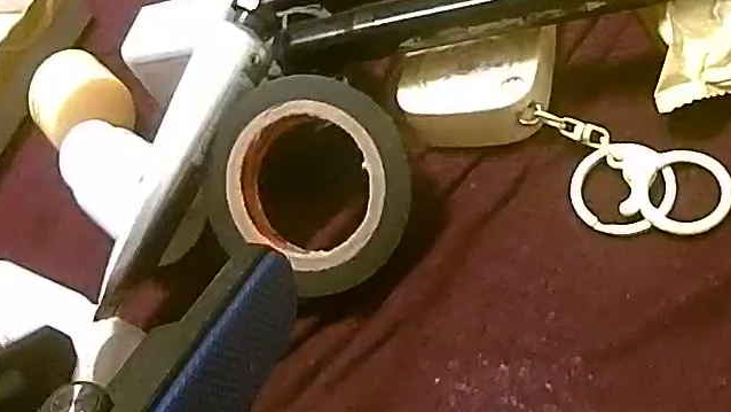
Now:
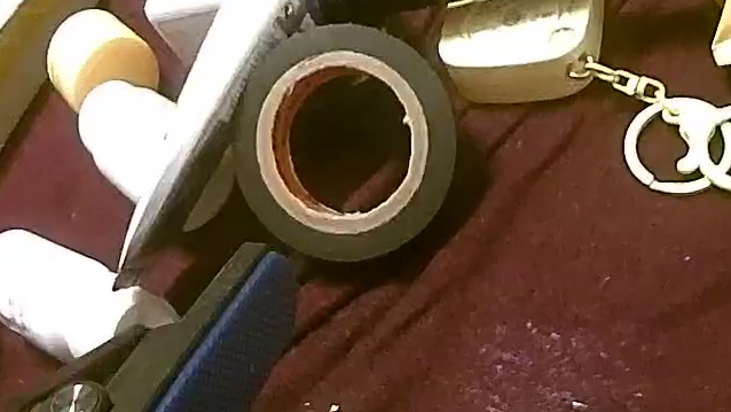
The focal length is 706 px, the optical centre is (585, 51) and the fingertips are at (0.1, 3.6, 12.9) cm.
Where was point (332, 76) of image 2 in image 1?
[296, 123]
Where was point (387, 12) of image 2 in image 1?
[349, 61]
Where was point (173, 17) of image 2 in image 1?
[148, 60]
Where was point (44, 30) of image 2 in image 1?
[24, 67]
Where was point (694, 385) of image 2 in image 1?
out of view
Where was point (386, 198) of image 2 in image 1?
[347, 237]
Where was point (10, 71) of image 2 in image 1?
out of view
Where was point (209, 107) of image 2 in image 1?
[182, 149]
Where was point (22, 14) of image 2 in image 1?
[3, 51]
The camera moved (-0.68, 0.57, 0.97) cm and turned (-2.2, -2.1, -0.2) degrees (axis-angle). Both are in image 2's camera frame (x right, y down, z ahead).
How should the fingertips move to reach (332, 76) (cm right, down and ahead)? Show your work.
Match in image 1: (296, 123)
Lens distortion: too large to triangulate
Depth: about 17.2 cm
Right of the camera: about -6.5 cm
Down from the camera: about 0.6 cm
From the fingertips = (right, down, depth) - fingertips = (-6.5, 0.6, 17.2) - (0.1, 3.6, 12.9) = (-6.6, -3.0, 4.3) cm
Would the fingertips close on that exact spot? no
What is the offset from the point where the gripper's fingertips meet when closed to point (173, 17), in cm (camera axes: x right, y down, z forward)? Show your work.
Match in image 1: (148, 60)
Lens distortion: too large to triangulate
Depth: about 20.6 cm
Right of the camera: about -13.7 cm
Down from the camera: about -1.1 cm
From the fingertips = (right, down, depth) - fingertips = (-13.7, -1.1, 20.6) - (0.1, 3.6, 12.9) = (-13.8, -4.7, 7.7) cm
Would the fingertips close on that exact spot? no
